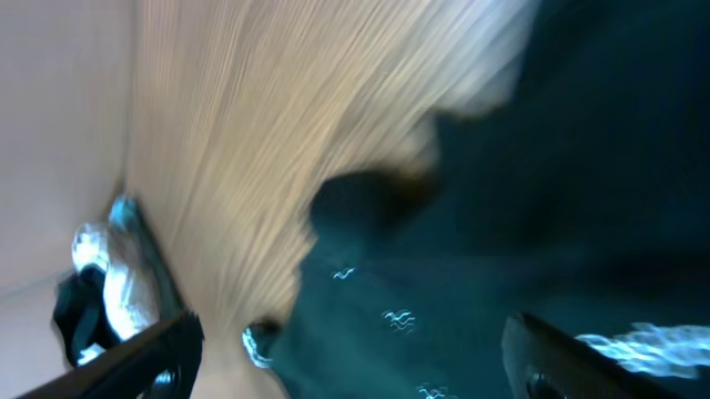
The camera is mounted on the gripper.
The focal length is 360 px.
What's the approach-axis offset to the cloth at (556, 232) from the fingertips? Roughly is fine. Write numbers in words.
forty-three millimetres
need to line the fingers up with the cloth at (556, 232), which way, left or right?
right
